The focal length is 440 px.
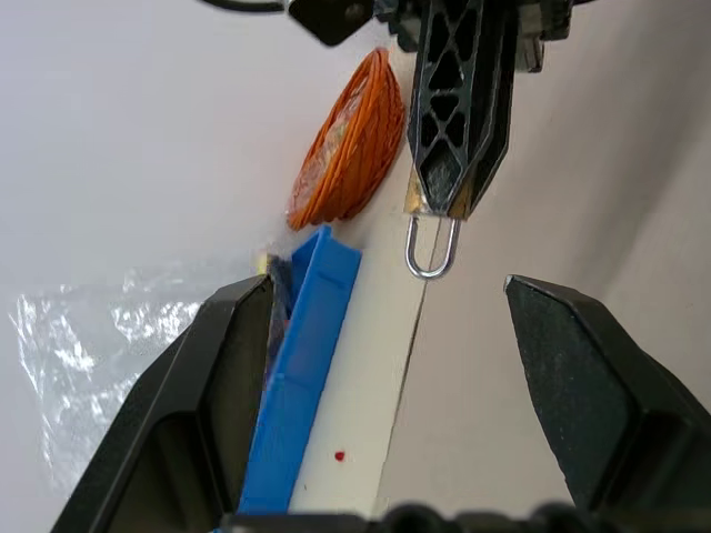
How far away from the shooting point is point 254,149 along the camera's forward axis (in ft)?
2.352

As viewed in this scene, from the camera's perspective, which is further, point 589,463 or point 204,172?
point 204,172

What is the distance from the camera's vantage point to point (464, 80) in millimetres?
133

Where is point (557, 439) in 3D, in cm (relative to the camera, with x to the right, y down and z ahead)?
(3.8, 3.2, 8.2)

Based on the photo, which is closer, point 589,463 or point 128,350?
point 589,463

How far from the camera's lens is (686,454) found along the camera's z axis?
60 mm

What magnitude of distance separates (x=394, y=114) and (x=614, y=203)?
0.369 m

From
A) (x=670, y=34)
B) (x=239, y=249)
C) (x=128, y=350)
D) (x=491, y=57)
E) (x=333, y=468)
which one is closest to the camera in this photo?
(x=491, y=57)

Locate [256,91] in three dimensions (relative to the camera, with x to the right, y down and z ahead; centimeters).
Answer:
(-16.8, -30.4, 74.1)

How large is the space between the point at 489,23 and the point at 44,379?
1.914 ft

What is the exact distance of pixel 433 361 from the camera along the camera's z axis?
0.967ft

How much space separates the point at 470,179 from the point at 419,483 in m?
0.196

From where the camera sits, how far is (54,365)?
508mm

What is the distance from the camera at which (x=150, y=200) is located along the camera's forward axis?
634 millimetres

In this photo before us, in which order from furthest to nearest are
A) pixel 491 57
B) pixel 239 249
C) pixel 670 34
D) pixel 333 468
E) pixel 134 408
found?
1. pixel 239 249
2. pixel 333 468
3. pixel 670 34
4. pixel 491 57
5. pixel 134 408

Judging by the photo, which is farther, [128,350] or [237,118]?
[237,118]

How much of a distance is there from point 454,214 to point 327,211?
41.9 cm

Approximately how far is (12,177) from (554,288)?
68.6 cm

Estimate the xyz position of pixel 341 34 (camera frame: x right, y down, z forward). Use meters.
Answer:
(-0.006, -0.103, 0.190)

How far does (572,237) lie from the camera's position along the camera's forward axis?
0.729 feet

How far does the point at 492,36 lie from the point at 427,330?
0.217 metres

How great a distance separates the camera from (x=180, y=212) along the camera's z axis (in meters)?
0.650

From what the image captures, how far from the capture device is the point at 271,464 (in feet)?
1.357
